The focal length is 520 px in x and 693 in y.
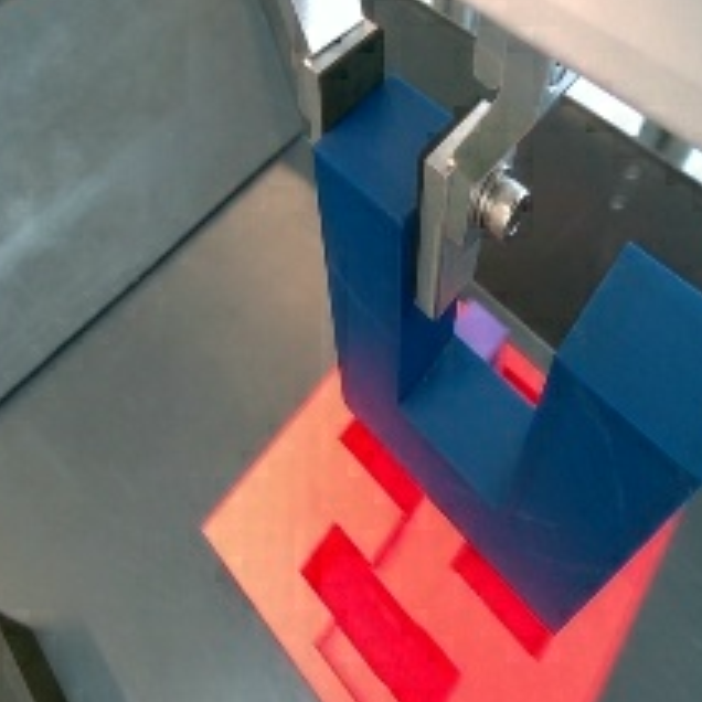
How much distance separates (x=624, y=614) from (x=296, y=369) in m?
0.28

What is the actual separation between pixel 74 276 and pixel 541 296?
42.0 centimetres

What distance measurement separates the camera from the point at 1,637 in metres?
0.33

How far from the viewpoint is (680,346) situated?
10.2 cm

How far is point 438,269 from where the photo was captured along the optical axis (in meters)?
0.13

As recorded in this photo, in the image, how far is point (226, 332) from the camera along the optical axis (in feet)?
1.56

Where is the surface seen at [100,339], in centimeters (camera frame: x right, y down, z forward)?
(-22.9, -0.8, 47.8)

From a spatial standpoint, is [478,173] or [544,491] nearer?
[478,173]

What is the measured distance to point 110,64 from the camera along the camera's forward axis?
486 millimetres

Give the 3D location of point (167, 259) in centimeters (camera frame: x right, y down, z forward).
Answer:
(-18.1, -6.8, 51.3)

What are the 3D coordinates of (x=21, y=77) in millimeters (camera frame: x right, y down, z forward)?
(-288, -180, 454)

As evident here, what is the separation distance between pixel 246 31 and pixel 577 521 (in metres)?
0.54

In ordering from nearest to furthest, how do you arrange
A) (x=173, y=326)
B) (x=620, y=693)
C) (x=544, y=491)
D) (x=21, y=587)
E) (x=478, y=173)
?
(x=478, y=173)
(x=544, y=491)
(x=620, y=693)
(x=21, y=587)
(x=173, y=326)

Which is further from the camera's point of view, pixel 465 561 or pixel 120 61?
pixel 120 61

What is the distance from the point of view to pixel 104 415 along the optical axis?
1.462 ft

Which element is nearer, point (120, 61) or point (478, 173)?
point (478, 173)

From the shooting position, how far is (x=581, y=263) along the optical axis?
0.41 meters

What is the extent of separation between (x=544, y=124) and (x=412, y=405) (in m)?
0.28

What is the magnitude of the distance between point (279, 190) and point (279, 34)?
0.430ft

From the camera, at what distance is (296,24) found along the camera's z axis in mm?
125

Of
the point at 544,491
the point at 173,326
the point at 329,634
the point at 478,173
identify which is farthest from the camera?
the point at 173,326

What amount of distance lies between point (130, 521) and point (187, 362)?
0.366 ft

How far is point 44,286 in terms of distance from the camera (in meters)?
0.46
